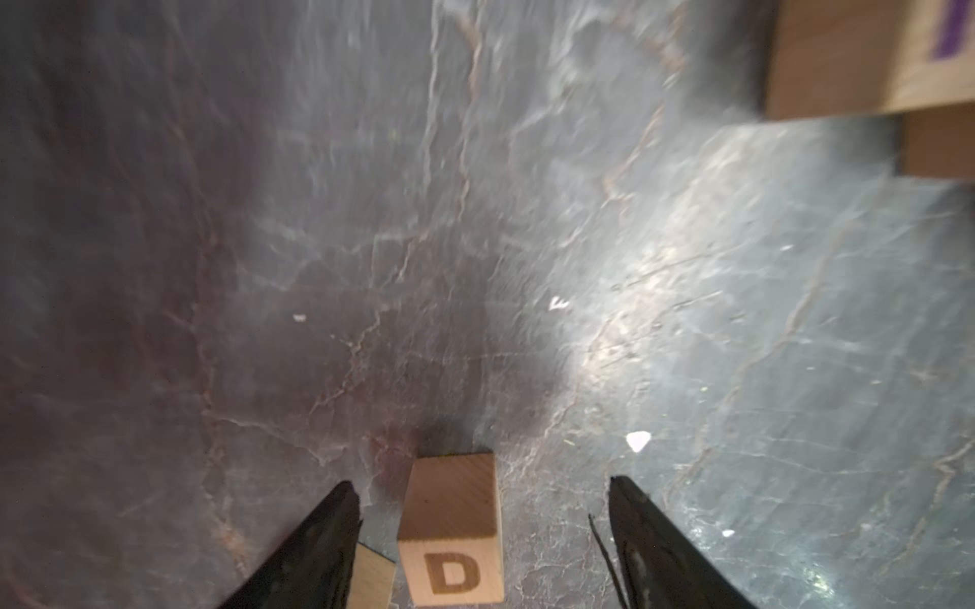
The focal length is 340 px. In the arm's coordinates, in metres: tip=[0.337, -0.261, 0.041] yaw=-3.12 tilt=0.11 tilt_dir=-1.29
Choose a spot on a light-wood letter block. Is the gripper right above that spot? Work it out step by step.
Light-wood letter block: pixel (448, 538)
Going straight down, the gripper lands at: (486, 424)
Offset right in the picture ≈ -0.011 m
Offset up in the picture ≈ -0.015 m
Picture right, in the arm's axes = (cos(yaw), sin(yaw)) = (cos(-3.12), sin(-3.12)) = (-1.000, -0.022)
Picture up, in the arm's axes = (-sin(yaw), cos(yaw)) = (0.022, -1.000)
Move = offset right × picture right + offset up × picture up = -0.011 × (-1.000, -0.022) + (-0.015) × (0.022, -1.000) = (0.011, 0.015) m
Goal = tip + move = (0.337, -0.261) + (0.011, 0.015) = (0.348, -0.246) m
Distance to move = √(0.011² + 0.015²) = 0.019 m
Lined up (within 0.02 m)? 0.019 < 0.02, so yes
